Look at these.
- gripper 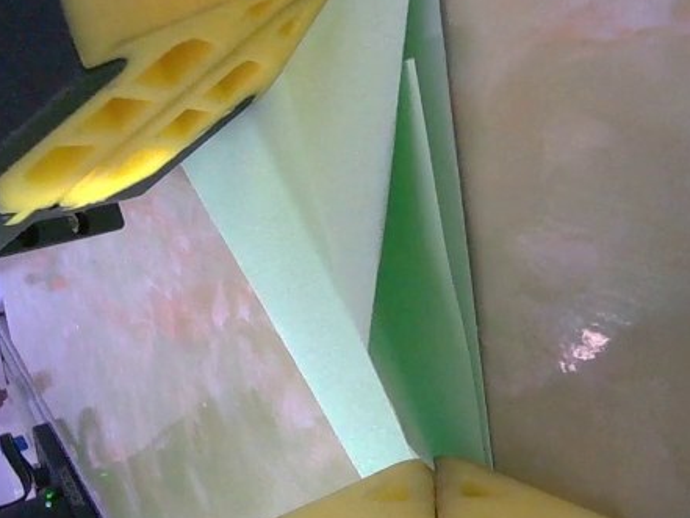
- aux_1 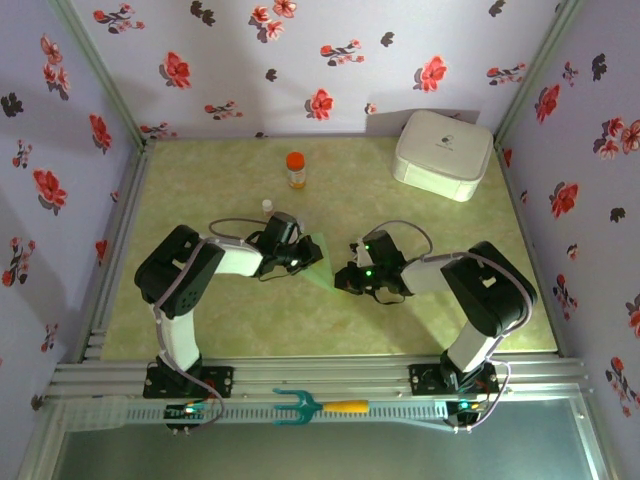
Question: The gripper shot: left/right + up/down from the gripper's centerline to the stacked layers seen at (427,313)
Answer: Left: 0.1 inches, then up: 1.0 inches.

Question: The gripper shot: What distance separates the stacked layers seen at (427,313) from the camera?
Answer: About 3.7 inches.

